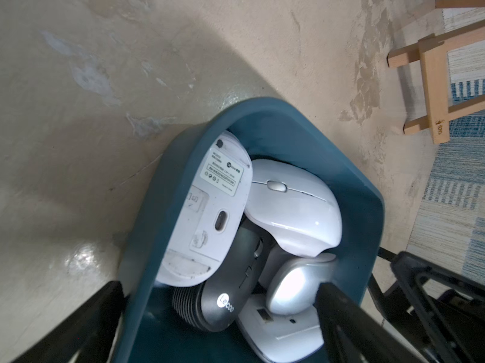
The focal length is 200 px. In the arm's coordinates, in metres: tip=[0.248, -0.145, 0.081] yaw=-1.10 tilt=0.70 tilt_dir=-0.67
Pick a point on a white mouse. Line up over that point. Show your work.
White mouse: at (291, 204)
Where the gripper would land: (201, 269)
Offset right in the picture ≈ 0.069 m
Offset up in the picture ≈ 0.022 m
Picture right, in the arm's axes = (cos(yaw), sin(yaw)) = (cos(-1.10), sin(-1.10)) = (0.454, -0.891)
Picture up, in the arm's axes = (-sin(yaw), cos(yaw)) = (0.891, 0.454)
Move = offset right · picture right + offset up · picture up = 0.069 · (0.454, -0.891) + 0.022 · (0.891, 0.454) = (0.051, -0.051) m
Goal = tip + move = (0.248, -0.145) + (0.051, -0.051) = (0.299, -0.196) m
Distance to move = √(0.051² + (-0.051)²) = 0.072 m
Lined up already (within 0.02 m)? 0.072 ≥ 0.02, so no
